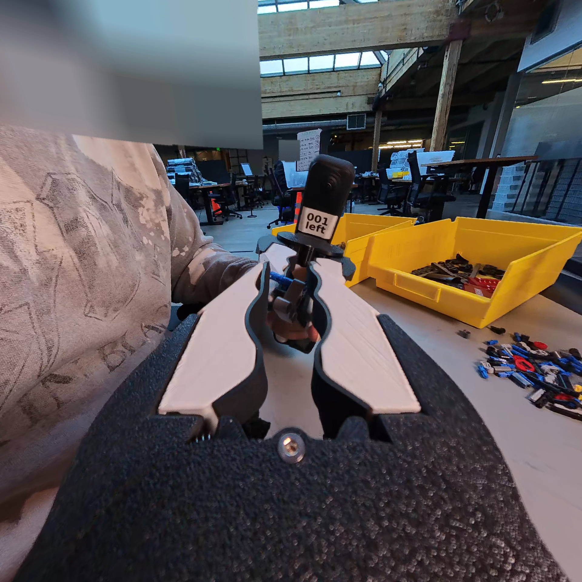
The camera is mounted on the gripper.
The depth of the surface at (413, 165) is 312.7 cm.
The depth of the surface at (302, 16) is 398.5 cm.
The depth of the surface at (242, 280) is 11.7 cm.
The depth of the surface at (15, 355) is 14.5 cm.
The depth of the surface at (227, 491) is 4.5 cm.
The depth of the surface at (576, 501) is 16.2 cm.
